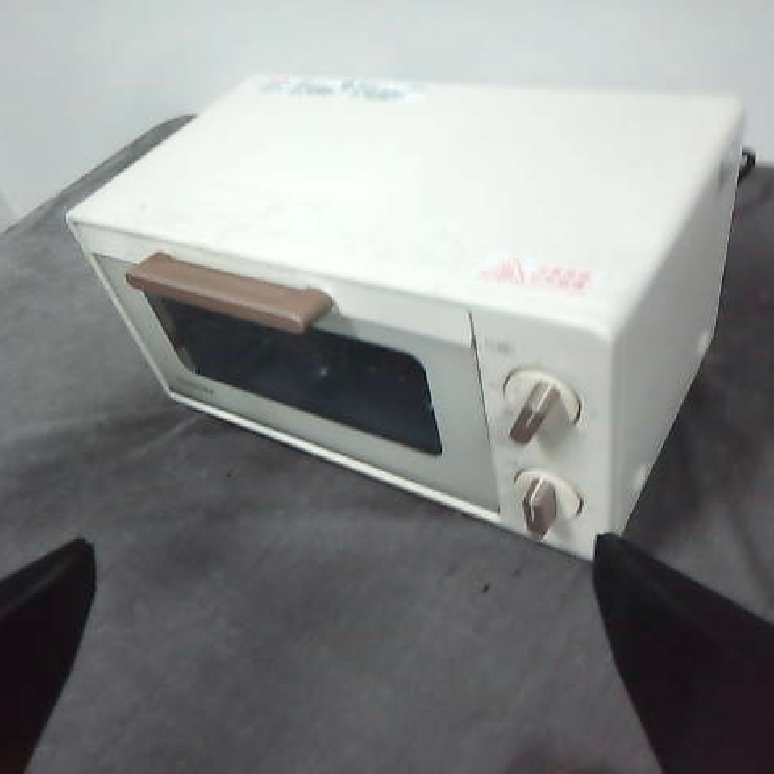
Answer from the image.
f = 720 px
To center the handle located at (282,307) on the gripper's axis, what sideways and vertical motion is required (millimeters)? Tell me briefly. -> Move 32 mm to the left and 27 mm down.
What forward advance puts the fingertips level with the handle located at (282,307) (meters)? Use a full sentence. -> In the pointing direction, the distance still to close between the jaws and the handle located at (282,307) is 0.262 m.
